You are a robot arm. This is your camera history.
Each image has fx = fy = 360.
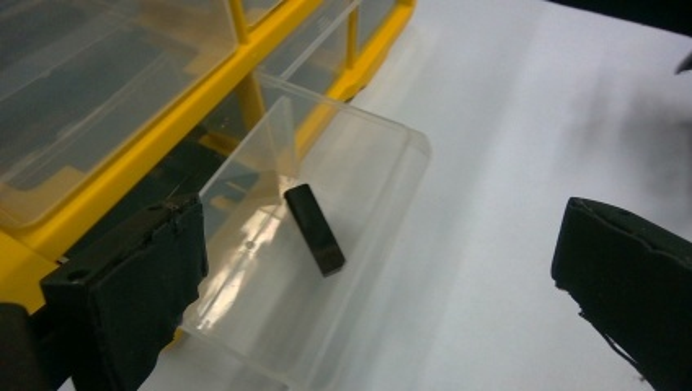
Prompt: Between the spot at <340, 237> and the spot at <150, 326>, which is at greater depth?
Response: the spot at <340, 237>

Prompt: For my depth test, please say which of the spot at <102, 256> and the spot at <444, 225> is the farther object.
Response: the spot at <444, 225>

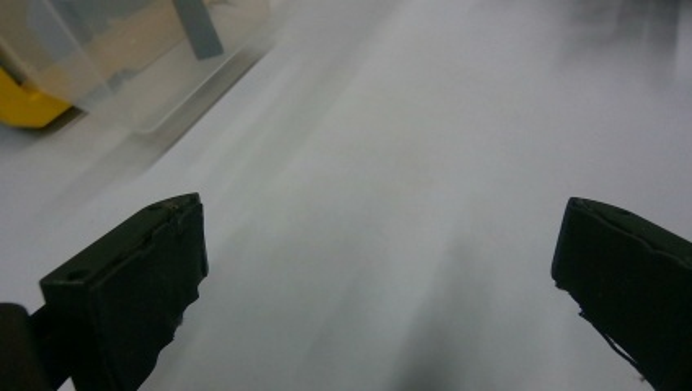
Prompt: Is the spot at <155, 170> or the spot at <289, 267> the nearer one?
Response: the spot at <289, 267>

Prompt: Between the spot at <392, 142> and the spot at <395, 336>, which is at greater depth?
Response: the spot at <392, 142>

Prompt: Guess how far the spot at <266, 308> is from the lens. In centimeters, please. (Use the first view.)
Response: 21.7 centimeters

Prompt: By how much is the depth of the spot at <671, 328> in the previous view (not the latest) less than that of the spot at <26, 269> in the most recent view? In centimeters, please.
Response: 9.1 centimeters

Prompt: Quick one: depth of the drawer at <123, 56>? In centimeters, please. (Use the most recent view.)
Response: 14.5 centimeters

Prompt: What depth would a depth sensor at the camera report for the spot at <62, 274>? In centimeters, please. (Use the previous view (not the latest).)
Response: 5.6 centimeters

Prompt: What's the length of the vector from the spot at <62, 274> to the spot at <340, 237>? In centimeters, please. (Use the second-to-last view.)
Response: 19.5 centimeters

